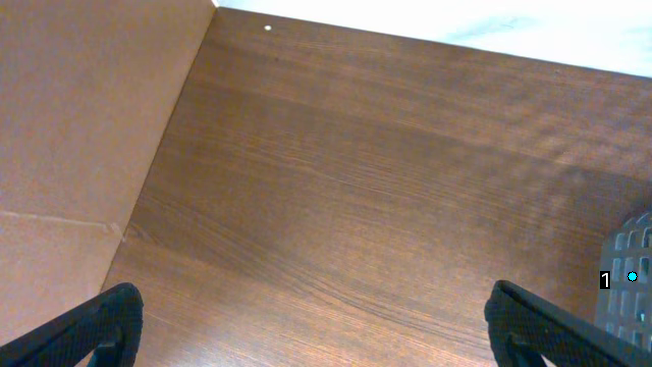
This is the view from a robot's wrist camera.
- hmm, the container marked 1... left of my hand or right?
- Right
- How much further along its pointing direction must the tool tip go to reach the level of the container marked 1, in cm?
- 19.5 centimeters
